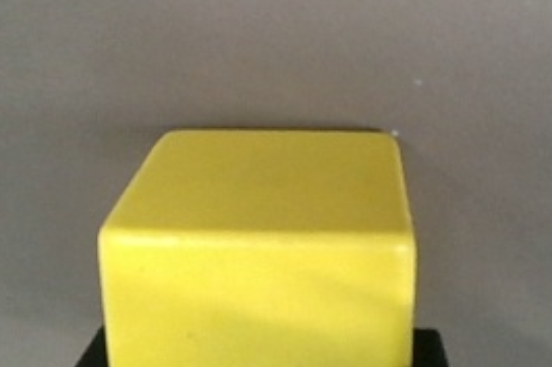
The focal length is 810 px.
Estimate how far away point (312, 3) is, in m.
0.16
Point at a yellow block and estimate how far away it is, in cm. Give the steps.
Position in the image: (254, 245)
Edge pixels: (106, 313), (411, 313)
Apparent size = 411 − 106 = 305 px
Real size ≈ 5.0 cm
Depth = focal length × real size / apparent size = 810 × 5.0 / 305 = 13.3 cm
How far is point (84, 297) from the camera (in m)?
0.18
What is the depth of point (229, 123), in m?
0.17
